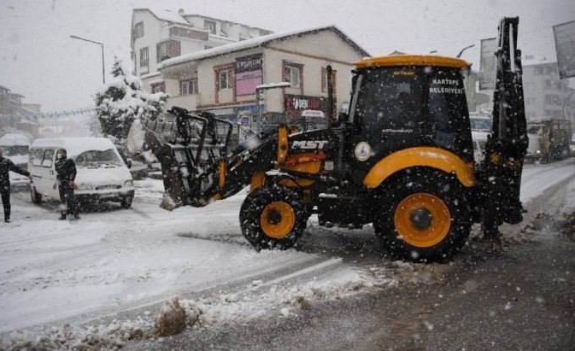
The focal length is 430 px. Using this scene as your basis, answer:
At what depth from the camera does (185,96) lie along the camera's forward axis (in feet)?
90.3

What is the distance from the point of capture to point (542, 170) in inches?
808

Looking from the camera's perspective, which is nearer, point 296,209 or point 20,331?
point 20,331

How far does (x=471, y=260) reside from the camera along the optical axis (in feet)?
19.3

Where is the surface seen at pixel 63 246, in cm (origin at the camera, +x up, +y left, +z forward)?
(-120, 380, 724)

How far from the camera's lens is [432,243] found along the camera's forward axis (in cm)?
560

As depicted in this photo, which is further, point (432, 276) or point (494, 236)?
point (494, 236)

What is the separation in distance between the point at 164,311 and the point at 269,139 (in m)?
3.30

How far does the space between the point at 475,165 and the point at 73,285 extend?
575 cm

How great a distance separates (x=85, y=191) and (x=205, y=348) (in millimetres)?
8490

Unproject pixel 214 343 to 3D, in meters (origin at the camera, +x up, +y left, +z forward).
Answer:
(-1.43, 0.62, 3.64)

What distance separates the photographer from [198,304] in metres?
4.37

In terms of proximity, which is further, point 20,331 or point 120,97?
point 120,97

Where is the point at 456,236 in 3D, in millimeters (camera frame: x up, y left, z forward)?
(-780, -2175, 5509)

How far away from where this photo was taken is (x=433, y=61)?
5712 millimetres

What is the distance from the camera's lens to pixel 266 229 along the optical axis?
6290 mm

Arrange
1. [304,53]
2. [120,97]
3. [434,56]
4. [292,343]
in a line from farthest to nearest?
[304,53] → [120,97] → [434,56] → [292,343]

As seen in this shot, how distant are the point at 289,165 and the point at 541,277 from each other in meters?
3.59

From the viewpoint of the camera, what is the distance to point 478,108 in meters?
50.9

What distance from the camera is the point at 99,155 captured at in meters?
11.9

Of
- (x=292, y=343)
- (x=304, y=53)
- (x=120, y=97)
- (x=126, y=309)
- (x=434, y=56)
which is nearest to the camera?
(x=292, y=343)

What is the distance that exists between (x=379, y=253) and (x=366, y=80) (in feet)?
8.19

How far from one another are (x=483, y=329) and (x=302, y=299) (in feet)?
5.60
